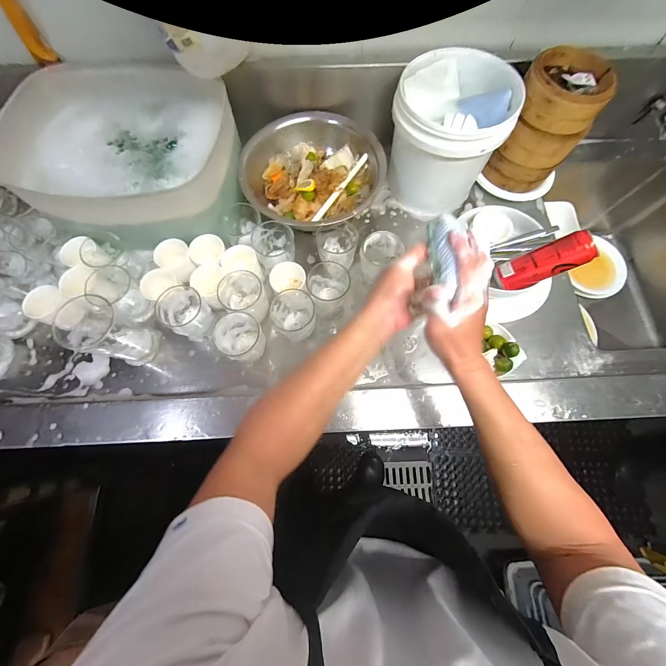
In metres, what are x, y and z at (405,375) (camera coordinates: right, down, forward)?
(0.142, 0.083, 0.583)

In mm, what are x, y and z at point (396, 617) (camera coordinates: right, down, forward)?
(54, 240, 249)

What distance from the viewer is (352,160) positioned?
64.4cm

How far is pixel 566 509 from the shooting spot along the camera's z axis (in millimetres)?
303

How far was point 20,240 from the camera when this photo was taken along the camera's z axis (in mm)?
599

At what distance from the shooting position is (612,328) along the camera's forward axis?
3.045 ft

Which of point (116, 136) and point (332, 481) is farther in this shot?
point (332, 481)

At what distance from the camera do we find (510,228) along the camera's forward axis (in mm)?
578

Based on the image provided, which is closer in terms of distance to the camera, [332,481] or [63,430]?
[63,430]

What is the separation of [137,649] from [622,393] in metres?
0.71

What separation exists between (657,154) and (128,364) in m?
1.27

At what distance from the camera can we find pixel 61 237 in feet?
2.00

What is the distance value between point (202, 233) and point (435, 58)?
1.776ft

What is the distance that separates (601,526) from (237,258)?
61.9cm

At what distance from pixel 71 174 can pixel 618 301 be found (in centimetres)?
139.5

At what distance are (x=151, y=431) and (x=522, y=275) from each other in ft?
2.30

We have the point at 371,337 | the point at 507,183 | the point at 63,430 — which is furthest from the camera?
the point at 507,183

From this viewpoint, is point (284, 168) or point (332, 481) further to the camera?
point (332, 481)

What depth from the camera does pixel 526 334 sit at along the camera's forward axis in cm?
57.4

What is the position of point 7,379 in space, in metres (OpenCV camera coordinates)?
(-0.619, 0.088, 0.563)

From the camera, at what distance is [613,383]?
0.52 meters

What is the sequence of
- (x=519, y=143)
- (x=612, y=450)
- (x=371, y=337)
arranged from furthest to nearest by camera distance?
(x=612, y=450)
(x=519, y=143)
(x=371, y=337)

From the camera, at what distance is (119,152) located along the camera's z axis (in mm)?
571
